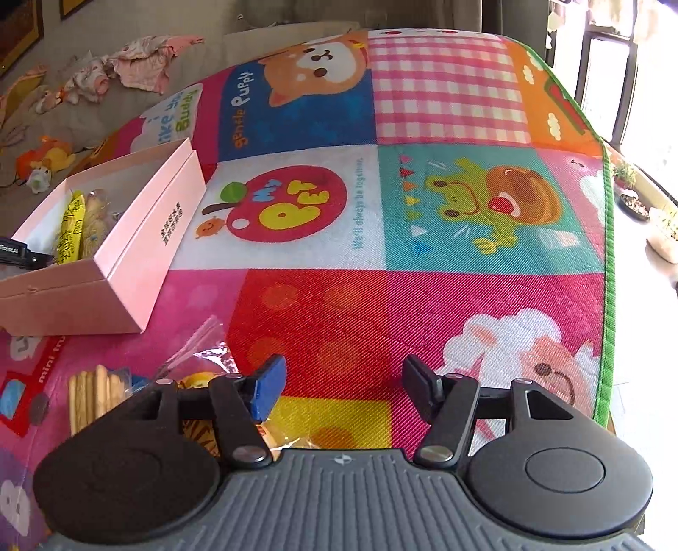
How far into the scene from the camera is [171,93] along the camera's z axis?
2.813ft

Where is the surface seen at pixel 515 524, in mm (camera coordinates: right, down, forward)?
(28, 38, 35)

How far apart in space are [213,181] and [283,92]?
0.143 metres

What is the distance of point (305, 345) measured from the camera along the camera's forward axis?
18.2 cm

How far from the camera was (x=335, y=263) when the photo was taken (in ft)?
0.750

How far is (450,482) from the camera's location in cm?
4.8

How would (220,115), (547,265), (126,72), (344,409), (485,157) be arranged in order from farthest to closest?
(126,72) > (220,115) > (485,157) > (547,265) > (344,409)

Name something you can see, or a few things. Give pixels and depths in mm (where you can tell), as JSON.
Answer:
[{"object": "yellow snack", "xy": [204, 377]}, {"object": "pink box", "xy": [140, 254], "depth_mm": 189}]

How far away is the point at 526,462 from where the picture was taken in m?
0.049

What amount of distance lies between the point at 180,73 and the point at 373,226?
42.26 inches

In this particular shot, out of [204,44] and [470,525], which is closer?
[470,525]

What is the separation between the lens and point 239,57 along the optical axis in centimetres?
79.2

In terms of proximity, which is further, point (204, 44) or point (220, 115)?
point (204, 44)

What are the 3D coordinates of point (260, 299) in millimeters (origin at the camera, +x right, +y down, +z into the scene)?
(-56, 8, 208)

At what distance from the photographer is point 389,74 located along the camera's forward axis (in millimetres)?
325

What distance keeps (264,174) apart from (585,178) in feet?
1.249

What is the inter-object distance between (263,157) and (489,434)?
0.358 metres

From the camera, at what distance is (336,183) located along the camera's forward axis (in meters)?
0.309
